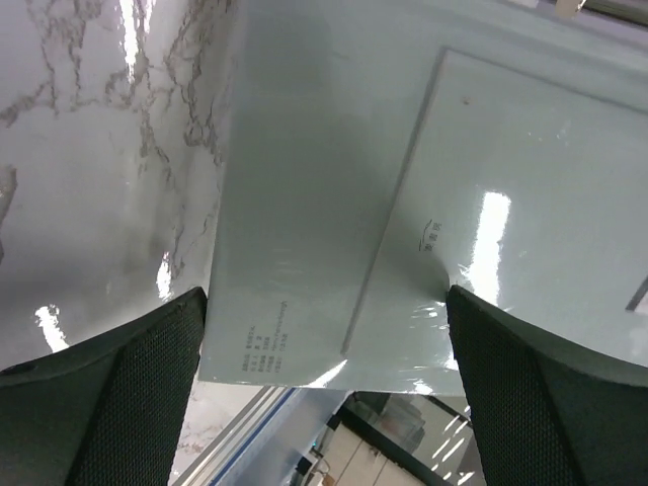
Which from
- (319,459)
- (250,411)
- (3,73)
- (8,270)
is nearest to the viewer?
(3,73)

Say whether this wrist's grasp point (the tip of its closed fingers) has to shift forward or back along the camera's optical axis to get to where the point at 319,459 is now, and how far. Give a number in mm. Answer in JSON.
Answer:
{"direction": "forward", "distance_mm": 760}

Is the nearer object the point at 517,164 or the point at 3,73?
the point at 3,73

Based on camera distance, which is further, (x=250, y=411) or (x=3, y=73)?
(x=250, y=411)

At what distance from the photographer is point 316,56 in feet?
0.341

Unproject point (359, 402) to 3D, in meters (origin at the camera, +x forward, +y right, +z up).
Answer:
(4.346, 0.326, -1.743)

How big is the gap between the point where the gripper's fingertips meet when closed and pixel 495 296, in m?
0.065

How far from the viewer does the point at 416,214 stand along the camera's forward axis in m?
0.130

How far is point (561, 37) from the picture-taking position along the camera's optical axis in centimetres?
10.8

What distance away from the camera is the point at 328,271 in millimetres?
136

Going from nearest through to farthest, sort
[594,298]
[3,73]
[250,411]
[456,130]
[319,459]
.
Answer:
[3,73]
[456,130]
[594,298]
[250,411]
[319,459]

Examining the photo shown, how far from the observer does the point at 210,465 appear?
315mm

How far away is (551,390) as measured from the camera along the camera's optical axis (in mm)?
79

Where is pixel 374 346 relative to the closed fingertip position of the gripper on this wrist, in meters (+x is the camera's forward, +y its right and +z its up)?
(0.006, 0.019, -0.022)

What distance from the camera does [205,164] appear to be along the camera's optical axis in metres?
0.138

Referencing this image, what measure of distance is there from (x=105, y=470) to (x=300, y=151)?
90 millimetres

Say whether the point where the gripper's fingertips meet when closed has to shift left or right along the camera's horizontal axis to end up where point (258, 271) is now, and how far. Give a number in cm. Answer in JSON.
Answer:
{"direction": "left", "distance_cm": 2.2}

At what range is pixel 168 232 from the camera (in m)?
0.140

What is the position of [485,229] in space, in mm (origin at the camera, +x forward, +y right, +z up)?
(136, 53, 5)

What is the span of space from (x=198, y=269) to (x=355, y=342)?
0.237ft

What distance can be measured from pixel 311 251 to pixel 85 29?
8.2cm

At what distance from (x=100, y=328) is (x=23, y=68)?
0.087 m

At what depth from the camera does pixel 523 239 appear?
0.459 ft

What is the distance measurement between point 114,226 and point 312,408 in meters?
0.541

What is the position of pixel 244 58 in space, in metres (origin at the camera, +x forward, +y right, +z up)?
(0.102, -0.022, 0.048)

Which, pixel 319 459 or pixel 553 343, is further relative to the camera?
pixel 319 459
